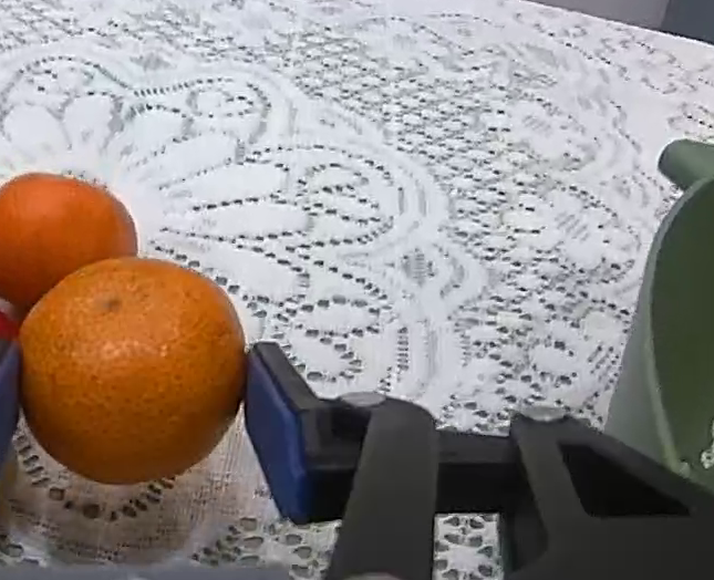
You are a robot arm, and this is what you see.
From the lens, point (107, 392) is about 13.0 cm away.
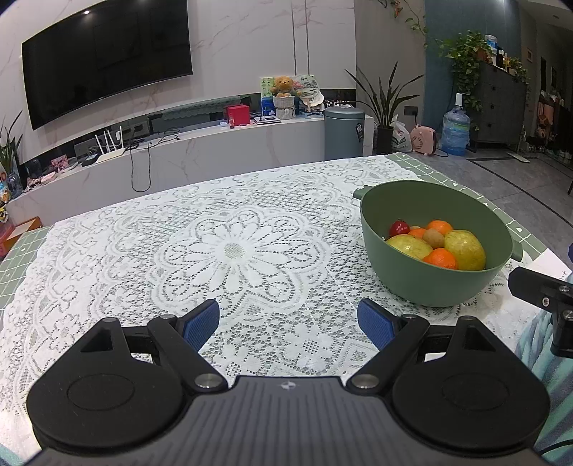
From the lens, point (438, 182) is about 55.0 cm away.
